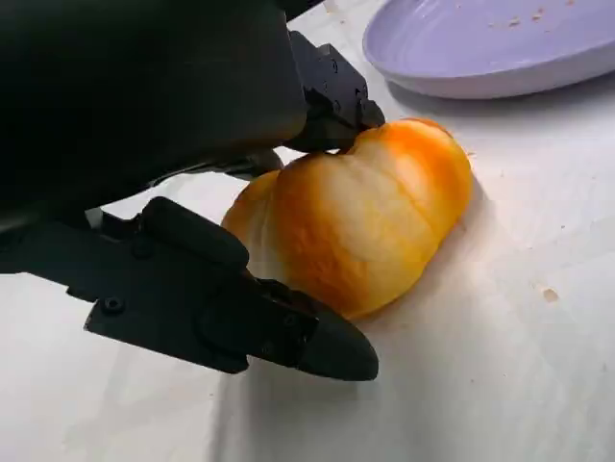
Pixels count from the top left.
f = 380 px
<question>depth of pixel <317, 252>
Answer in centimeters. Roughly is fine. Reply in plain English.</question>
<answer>From where the picture was taken, pixel <317, 252> is about 12 cm away.</answer>
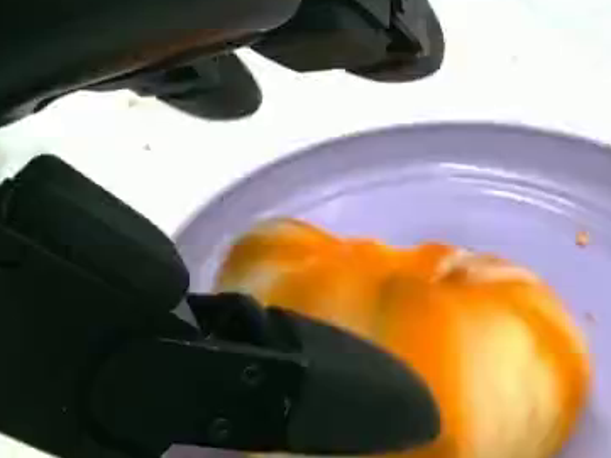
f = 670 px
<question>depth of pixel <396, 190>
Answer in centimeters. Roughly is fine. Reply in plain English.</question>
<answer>From where the picture was taken, pixel <396, 190> is about 29 cm away.</answer>
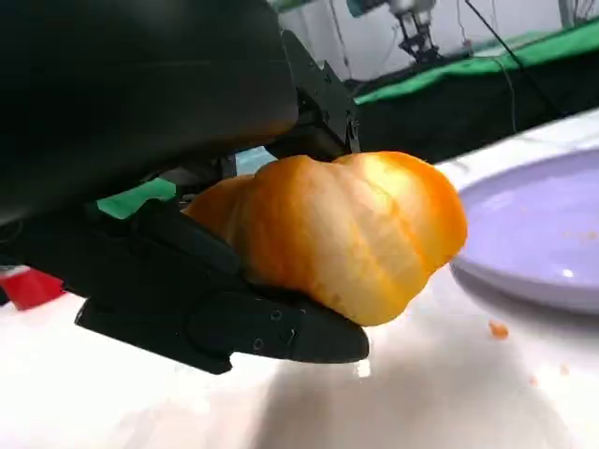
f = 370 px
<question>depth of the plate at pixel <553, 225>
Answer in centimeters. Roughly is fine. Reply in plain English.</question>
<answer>From where the picture was taken, the plate at pixel <553, 225> is about 25 cm away.</answer>
